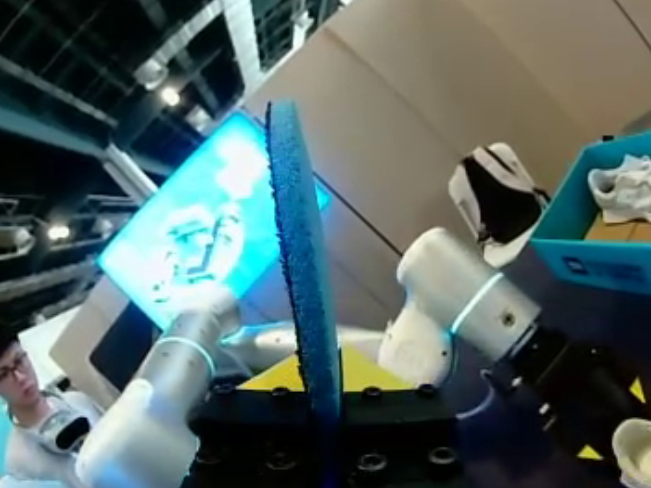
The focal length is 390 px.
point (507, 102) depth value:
83 inches
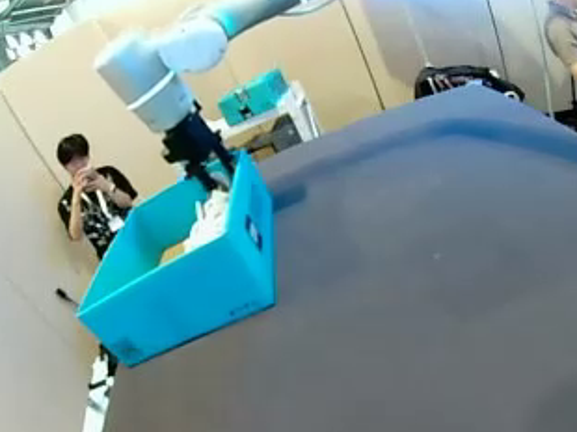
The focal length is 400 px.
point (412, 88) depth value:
91 inches
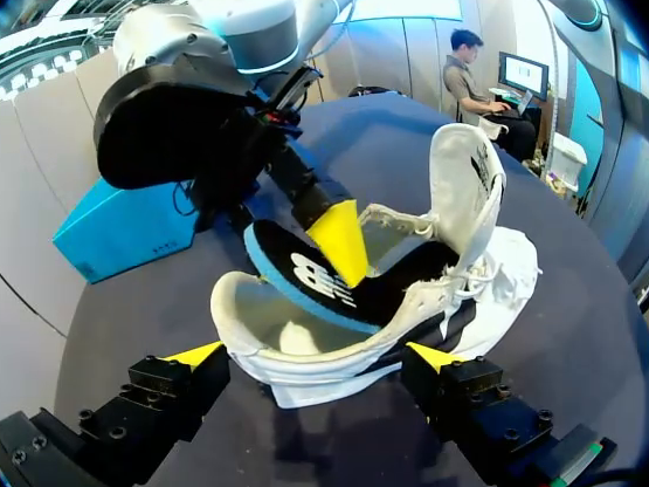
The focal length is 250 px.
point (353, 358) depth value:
5 inches
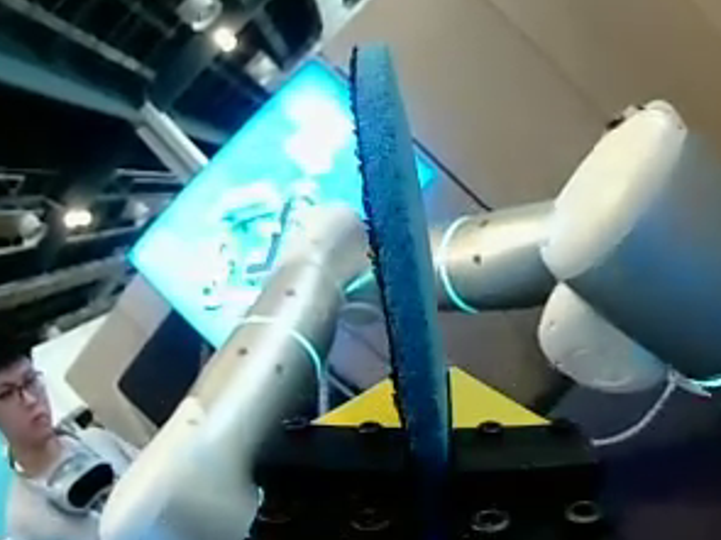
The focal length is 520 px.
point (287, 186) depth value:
72 inches
